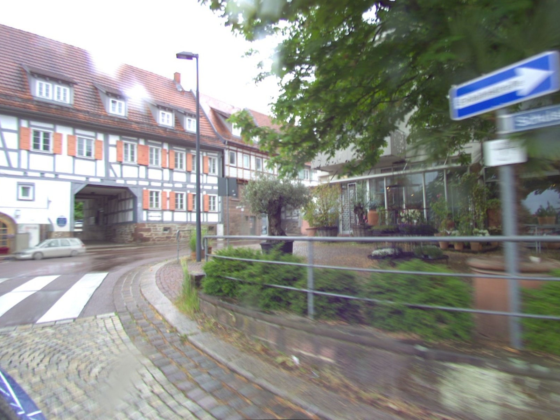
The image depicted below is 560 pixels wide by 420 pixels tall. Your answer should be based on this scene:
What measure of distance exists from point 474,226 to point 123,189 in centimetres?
1956

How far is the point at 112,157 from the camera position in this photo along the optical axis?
828 inches

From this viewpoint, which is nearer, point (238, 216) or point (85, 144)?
point (85, 144)

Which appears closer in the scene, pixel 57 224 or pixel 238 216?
pixel 57 224

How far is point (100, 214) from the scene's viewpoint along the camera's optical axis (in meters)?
27.0

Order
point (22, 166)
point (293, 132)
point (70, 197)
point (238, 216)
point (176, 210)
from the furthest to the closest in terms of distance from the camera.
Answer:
point (238, 216) > point (176, 210) > point (70, 197) > point (22, 166) > point (293, 132)

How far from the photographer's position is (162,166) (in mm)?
23357

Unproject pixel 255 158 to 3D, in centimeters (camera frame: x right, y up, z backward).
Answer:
(-206, 433, -3012)

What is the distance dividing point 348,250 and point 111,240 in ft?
64.4

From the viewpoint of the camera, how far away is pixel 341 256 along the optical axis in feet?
33.3

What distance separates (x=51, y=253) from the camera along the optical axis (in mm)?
15528

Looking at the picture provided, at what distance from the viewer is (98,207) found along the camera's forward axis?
2697 centimetres

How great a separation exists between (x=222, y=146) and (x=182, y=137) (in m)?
3.38

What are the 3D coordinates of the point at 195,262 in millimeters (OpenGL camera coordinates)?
(-2459, -1507, -10277)

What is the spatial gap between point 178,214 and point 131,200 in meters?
3.08

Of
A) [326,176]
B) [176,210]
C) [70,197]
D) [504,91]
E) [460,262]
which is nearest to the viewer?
[504,91]

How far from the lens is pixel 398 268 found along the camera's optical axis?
24.6 ft

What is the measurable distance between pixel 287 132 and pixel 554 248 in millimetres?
10126

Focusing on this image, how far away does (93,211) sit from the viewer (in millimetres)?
27834

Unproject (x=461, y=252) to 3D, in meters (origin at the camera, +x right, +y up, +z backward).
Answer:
(5.23, -1.18, -10.02)

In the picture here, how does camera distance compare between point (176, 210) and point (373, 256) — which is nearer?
point (373, 256)

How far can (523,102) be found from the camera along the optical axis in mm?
2722

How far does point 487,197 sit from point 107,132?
65.5 feet
